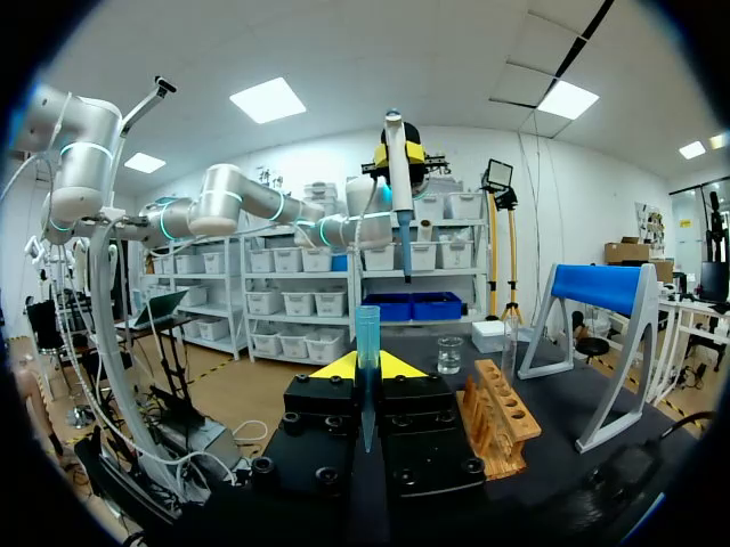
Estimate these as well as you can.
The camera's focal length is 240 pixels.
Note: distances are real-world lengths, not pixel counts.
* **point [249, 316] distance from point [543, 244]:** 11 ft.
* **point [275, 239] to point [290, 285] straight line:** 2 ft.
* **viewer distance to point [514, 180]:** 8 ft.
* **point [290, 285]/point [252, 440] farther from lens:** Point [290, 285].
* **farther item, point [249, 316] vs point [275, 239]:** Point [275, 239].
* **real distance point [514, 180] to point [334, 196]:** 7 ft.
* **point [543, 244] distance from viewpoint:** 7 ft.
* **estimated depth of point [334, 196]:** 7 ft.
